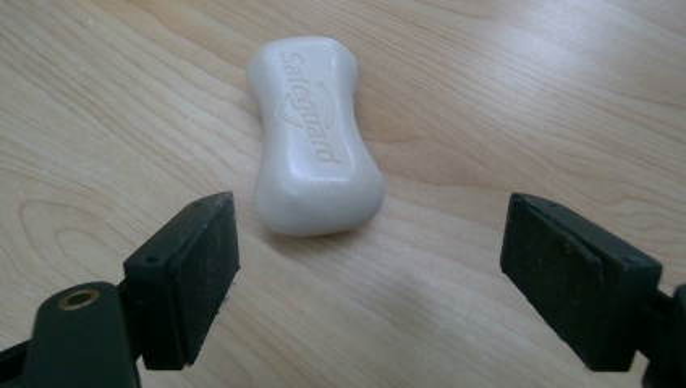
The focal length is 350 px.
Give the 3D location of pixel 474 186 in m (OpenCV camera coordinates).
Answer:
(0.062, -0.003, 0.164)

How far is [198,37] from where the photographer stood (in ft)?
0.625

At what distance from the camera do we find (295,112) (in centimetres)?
13.9

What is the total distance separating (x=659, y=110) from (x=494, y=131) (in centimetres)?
9.4

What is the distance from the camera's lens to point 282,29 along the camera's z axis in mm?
195

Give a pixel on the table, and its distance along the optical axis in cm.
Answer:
(502, 97), 18.4 cm

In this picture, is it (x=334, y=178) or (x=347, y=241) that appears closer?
(x=334, y=178)

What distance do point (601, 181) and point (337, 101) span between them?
0.436 feet

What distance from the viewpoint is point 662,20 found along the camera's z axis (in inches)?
8.29

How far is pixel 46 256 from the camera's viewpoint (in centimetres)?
14.3

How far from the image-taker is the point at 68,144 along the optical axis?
163 millimetres

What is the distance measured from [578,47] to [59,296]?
0.253m

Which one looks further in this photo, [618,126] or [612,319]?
[618,126]

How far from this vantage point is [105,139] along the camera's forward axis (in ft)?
0.540

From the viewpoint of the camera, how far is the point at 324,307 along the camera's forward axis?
141 millimetres

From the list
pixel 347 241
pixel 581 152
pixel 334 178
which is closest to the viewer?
pixel 334 178

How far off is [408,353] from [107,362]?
11.2 cm

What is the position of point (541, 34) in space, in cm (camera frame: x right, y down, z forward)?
(11.5, -9.2, 20.2)
